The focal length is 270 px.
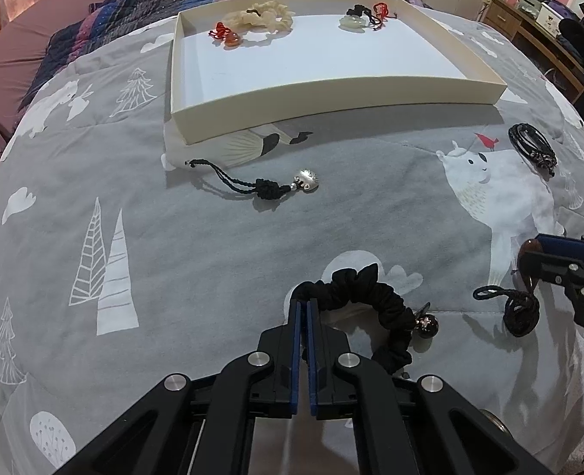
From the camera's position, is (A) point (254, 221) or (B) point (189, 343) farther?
(A) point (254, 221)

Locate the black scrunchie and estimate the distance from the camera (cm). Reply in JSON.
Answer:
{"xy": [371, 299], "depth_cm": 12.8}

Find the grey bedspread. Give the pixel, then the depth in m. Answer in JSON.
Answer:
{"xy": [198, 235], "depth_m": 0.152}

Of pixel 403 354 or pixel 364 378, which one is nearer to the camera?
pixel 364 378

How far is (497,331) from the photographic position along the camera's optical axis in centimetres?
12.8

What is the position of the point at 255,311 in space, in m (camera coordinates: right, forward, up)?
(-0.019, 0.136, -0.039)

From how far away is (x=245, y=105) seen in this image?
0.159m

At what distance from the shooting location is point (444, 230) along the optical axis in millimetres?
153

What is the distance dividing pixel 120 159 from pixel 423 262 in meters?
0.230

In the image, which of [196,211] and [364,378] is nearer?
[364,378]

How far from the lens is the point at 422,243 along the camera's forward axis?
15.0 centimetres

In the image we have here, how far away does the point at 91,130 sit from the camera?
0.626 ft

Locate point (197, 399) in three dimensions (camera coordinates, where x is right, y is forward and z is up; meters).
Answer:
(-0.029, 0.066, -0.048)

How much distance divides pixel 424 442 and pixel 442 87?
0.808 ft

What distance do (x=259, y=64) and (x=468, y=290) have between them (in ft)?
0.838

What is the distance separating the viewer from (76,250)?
0.146 meters

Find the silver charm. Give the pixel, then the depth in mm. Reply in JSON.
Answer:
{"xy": [307, 180], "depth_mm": 164}

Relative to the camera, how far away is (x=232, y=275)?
14.3 cm

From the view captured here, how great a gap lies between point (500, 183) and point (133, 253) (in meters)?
0.279

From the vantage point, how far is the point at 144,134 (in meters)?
0.183
